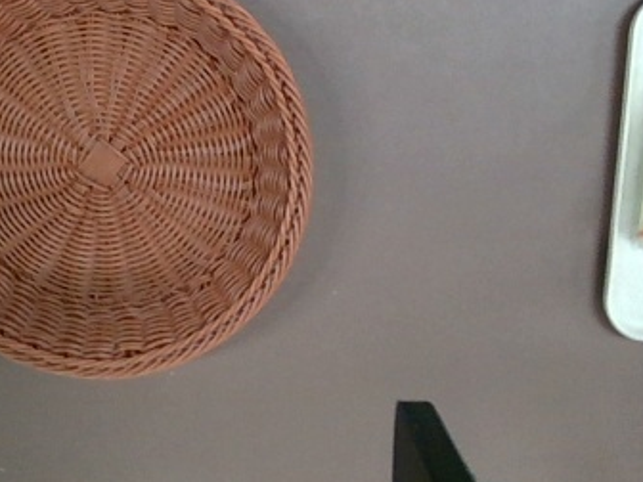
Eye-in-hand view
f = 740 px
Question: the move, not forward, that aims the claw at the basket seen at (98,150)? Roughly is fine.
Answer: Adjust 86 mm left and 7 mm up.

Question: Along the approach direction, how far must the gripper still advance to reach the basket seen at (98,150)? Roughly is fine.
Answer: Looks like 384 mm.

